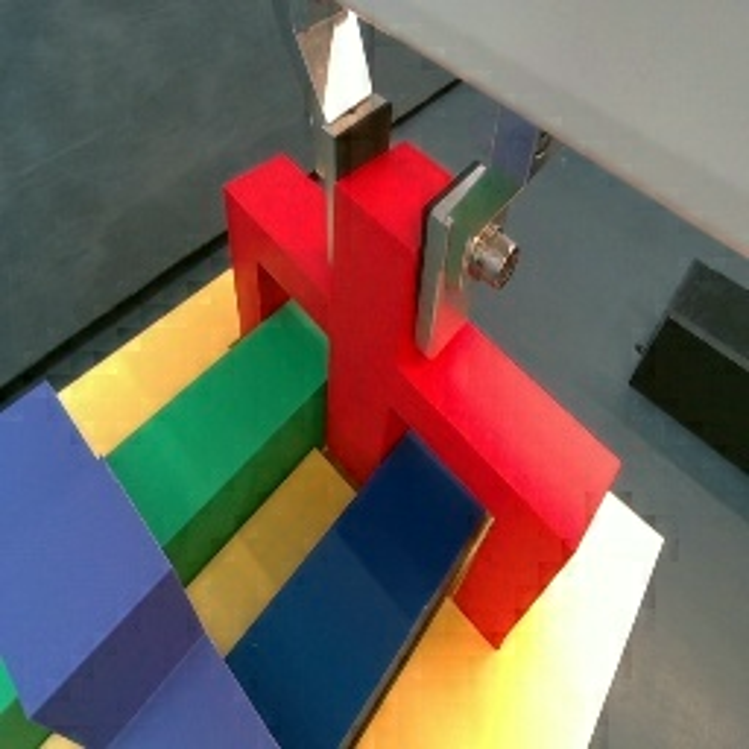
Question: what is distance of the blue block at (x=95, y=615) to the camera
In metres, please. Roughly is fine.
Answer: About 0.09 m

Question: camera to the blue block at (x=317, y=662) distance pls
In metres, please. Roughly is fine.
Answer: About 0.13 m

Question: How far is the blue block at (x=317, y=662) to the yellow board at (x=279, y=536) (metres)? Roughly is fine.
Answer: About 0.06 m

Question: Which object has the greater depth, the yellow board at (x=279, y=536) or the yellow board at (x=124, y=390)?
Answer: The yellow board at (x=124, y=390)

